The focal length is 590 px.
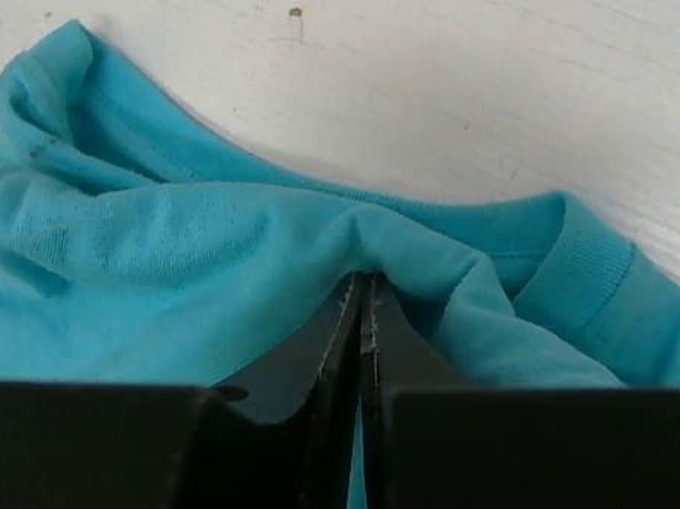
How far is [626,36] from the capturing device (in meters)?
0.134

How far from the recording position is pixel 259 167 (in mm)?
166

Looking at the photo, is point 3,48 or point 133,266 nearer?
point 133,266

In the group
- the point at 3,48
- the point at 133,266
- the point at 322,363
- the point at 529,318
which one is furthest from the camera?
the point at 3,48

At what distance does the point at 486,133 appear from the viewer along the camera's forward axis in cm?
14.7

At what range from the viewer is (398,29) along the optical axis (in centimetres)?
15.4

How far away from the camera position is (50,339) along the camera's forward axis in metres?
0.184

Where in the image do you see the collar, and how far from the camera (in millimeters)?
(591,266), 131 millimeters

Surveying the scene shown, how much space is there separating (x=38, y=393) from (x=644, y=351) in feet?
0.419

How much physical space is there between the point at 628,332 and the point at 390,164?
7.2cm

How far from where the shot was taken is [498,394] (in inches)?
1.36

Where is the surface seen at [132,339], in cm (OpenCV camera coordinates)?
(-5.8, 2.4, 16.9)

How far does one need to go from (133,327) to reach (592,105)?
136 millimetres

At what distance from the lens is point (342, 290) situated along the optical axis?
0.439ft

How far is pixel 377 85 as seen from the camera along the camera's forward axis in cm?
15.6

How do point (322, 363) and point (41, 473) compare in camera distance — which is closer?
point (41, 473)

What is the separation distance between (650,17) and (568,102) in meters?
0.028

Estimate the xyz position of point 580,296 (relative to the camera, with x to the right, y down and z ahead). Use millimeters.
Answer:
(56, 10, 132)
